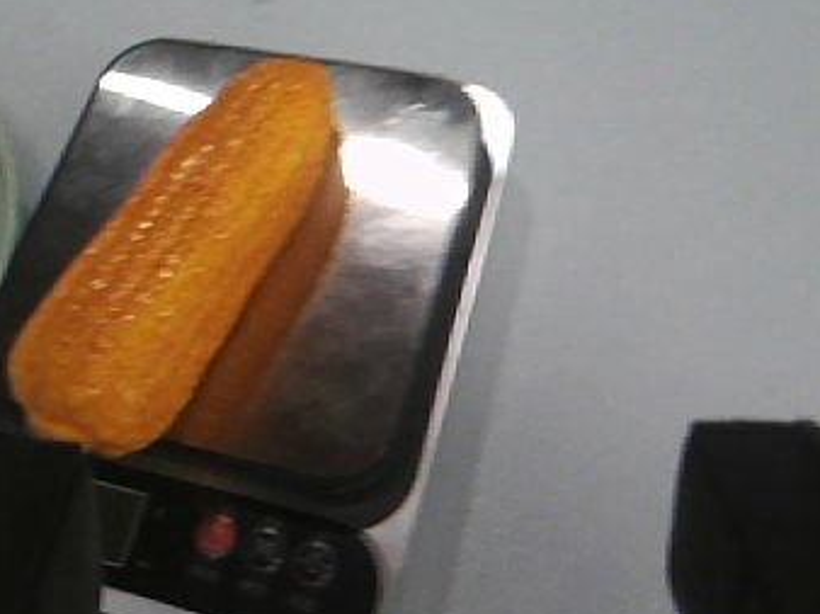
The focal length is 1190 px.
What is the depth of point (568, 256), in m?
0.388
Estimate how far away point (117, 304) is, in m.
0.317
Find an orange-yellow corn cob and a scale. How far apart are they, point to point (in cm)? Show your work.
Orange-yellow corn cob: at (107, 360), depth ~ 30.9 cm
Scale: at (258, 530), depth ~ 33.1 cm
Difference across the image ~ 6.2 cm
Depth difference = 33.1 - 30.9 = 2.2 cm
Straight-line distance = sqrt(difference across the image**2 + depth difference**2) = sqrt(6.2**2 + 2.2**2) = 6.6 cm
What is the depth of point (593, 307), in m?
0.376
